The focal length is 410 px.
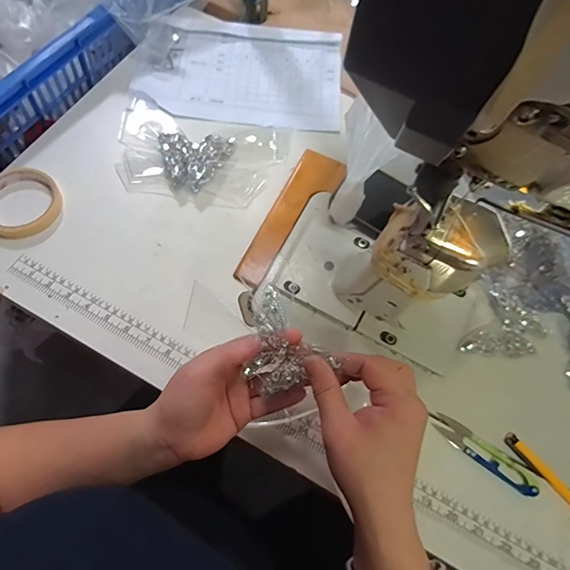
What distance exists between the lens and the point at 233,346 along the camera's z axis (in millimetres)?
316

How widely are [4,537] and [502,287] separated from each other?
480mm

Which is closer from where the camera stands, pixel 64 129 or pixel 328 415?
pixel 328 415

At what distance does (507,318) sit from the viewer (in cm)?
45.1

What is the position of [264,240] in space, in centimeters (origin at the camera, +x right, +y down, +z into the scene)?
(-2.6, -5.1, 47.6)

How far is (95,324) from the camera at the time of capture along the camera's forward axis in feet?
1.36

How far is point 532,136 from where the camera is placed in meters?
0.17

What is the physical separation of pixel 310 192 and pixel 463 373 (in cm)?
26.0

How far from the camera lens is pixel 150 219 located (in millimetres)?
479

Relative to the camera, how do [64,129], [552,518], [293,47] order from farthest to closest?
[293,47] > [64,129] > [552,518]

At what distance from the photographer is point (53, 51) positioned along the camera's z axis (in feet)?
1.61

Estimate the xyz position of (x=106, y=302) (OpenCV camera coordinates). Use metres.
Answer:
(-0.195, 0.019, 0.426)

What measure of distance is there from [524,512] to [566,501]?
1.58 inches

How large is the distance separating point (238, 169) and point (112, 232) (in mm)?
176

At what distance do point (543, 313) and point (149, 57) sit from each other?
0.60m

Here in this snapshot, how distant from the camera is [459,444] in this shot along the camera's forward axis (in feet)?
1.39

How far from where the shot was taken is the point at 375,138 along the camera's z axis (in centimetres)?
41.5

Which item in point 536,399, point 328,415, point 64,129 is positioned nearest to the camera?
point 328,415

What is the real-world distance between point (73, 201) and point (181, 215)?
5.13 inches

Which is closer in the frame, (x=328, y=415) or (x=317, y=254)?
(x=328, y=415)

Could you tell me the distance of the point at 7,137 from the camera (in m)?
0.51

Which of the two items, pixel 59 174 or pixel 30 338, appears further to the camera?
pixel 30 338

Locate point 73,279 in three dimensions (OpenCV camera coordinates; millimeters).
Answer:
(-236, -7, 432)
